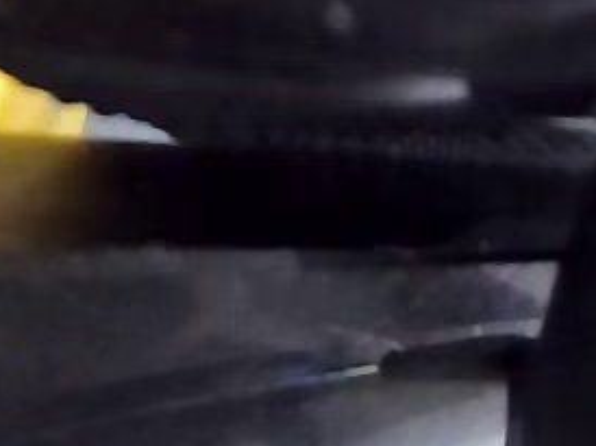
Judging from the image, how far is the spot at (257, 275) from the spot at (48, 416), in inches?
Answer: 1.0in.
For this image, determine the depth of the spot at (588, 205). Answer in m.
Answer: 0.056m.
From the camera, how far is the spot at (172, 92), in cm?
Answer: 5.8cm.
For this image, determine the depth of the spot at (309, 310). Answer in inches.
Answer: 2.7in.
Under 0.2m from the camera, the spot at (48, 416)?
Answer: Yep.
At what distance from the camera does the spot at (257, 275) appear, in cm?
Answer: 6.7cm.
